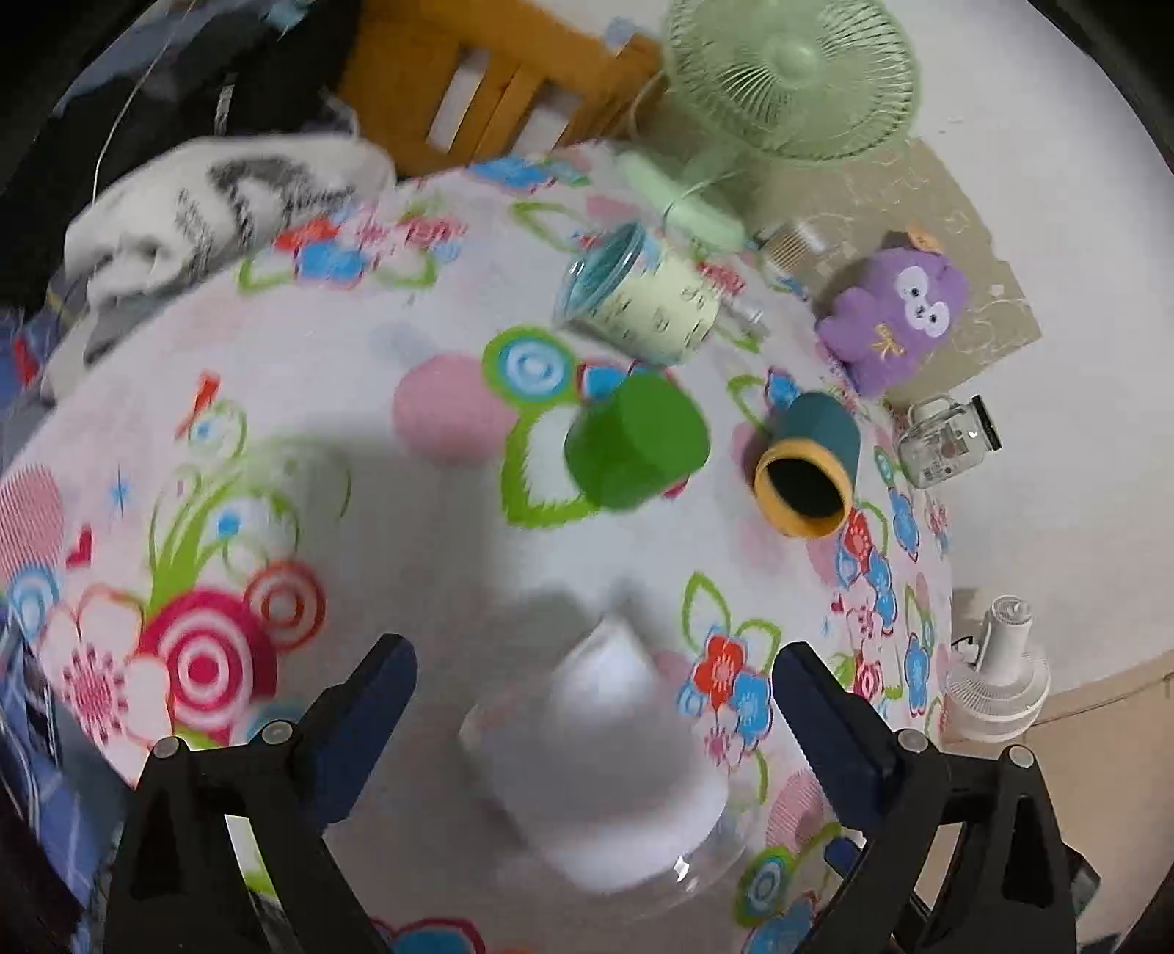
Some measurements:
Question: Which side of the purple plush is the midpoint between the purple plush and the green cup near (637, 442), right or left?
Answer: left

Question: Would pulling the green cup toward the purple plush mean dragging it to the left in the image?
Answer: no

Question: If the camera fired its flash, would the purple plush catch less of that light than the green cup?
Answer: yes

